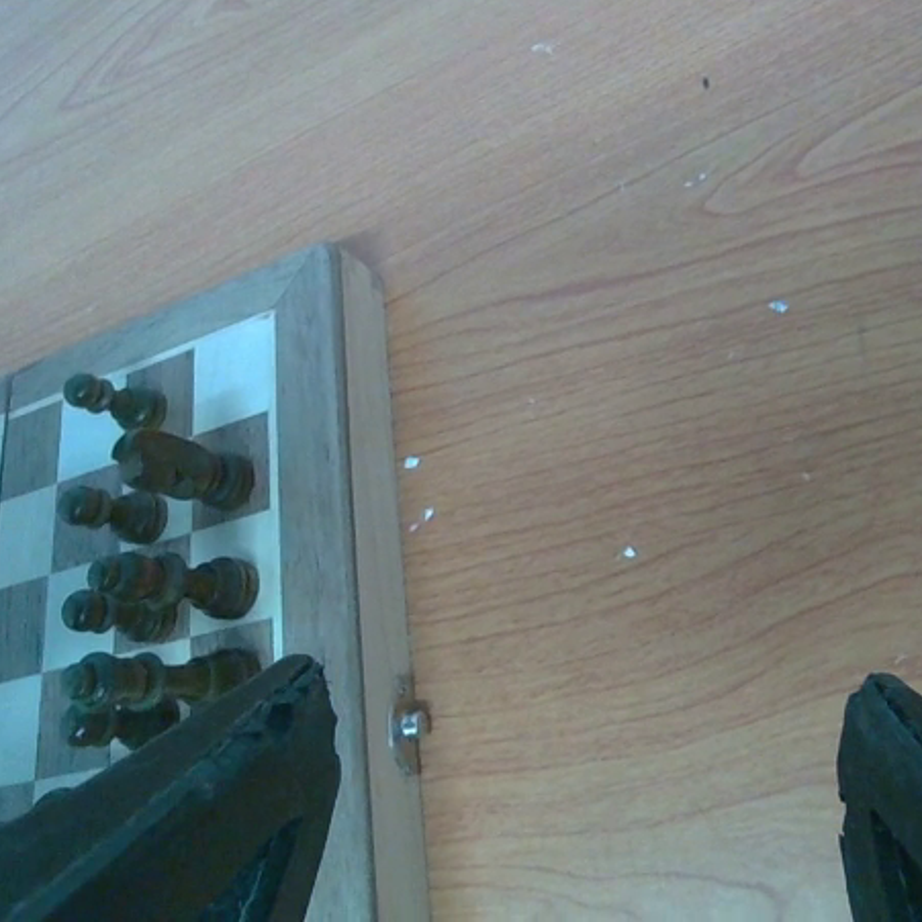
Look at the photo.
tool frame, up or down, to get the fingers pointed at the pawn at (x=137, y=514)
Down

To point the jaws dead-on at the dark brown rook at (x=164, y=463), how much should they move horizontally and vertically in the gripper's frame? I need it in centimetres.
11.2 centimetres to the left, then 3.1 centimetres down

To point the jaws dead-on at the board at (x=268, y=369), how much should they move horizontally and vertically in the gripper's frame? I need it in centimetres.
9.9 centimetres to the left, then 2.3 centimetres down

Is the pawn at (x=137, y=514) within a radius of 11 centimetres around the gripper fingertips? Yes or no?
No

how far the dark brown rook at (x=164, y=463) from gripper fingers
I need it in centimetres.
15.9 centimetres

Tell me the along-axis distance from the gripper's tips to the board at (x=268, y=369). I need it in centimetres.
15.2 centimetres

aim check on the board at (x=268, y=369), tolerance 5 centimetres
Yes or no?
No

